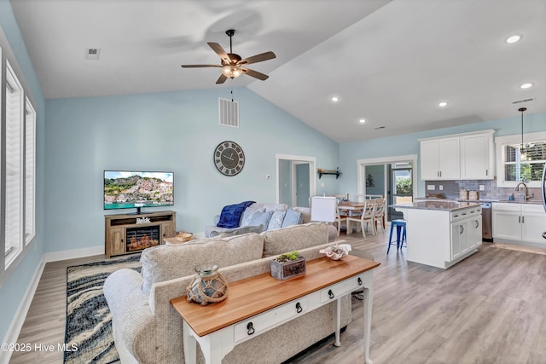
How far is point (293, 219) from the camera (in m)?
3.555
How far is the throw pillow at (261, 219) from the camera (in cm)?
408.2
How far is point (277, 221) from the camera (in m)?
3.759
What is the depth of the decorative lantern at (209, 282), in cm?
132.5
